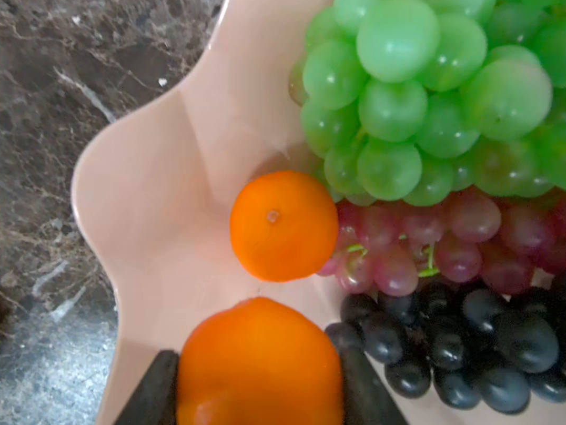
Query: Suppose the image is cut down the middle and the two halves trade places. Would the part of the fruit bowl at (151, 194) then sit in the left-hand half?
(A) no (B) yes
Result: (A) no
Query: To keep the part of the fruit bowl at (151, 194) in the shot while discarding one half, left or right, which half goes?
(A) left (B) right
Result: (B) right
